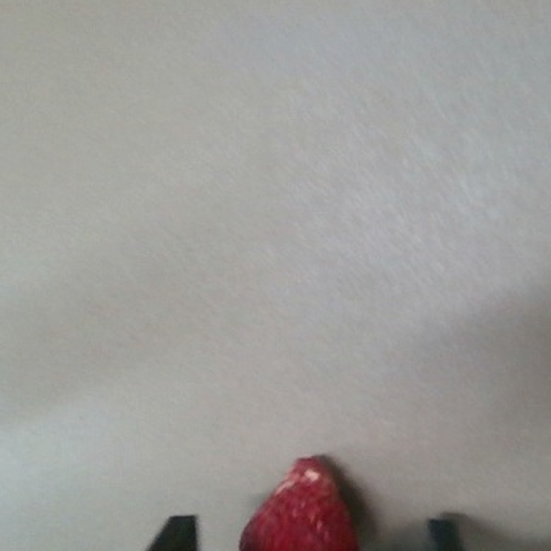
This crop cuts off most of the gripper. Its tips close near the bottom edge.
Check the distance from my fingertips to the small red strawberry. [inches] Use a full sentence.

The small red strawberry sits 0.6 inches from the gripper's fingertips.

